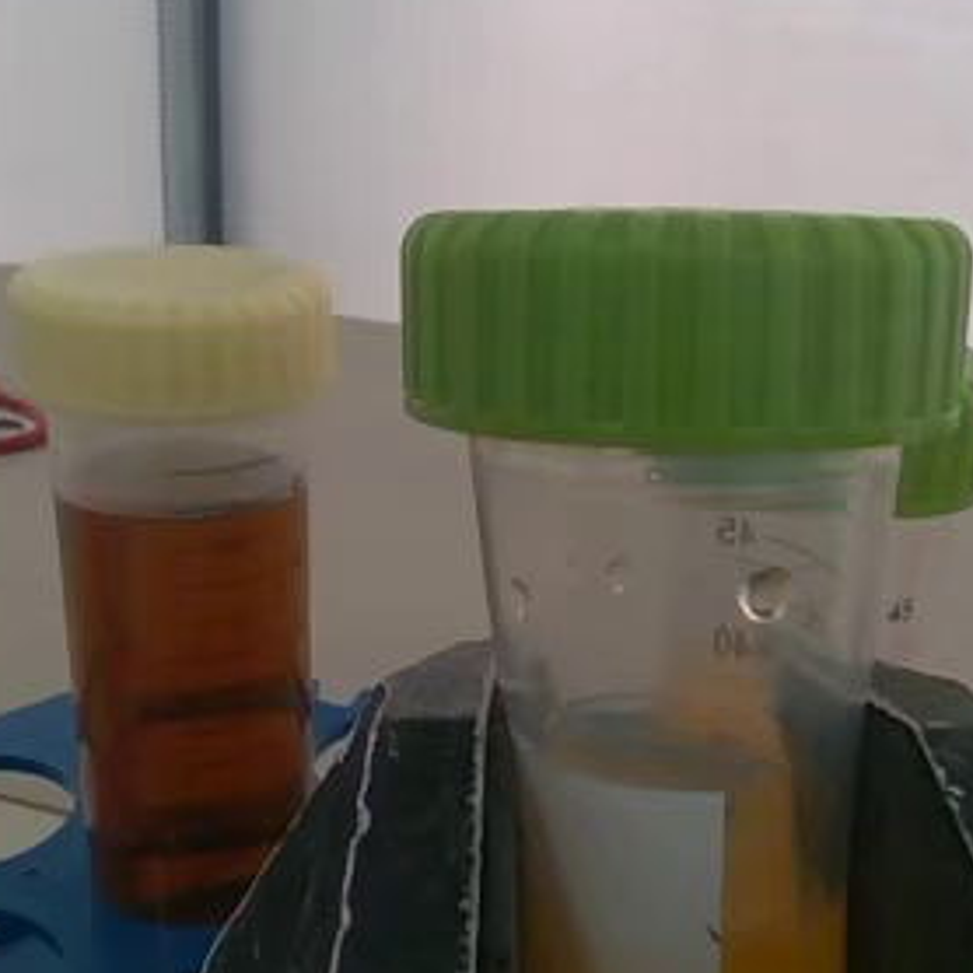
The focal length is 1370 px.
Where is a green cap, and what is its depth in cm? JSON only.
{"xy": [663, 330], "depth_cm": 6.7}
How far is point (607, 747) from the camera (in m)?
0.077
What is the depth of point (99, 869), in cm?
15.6
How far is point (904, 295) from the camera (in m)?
0.068
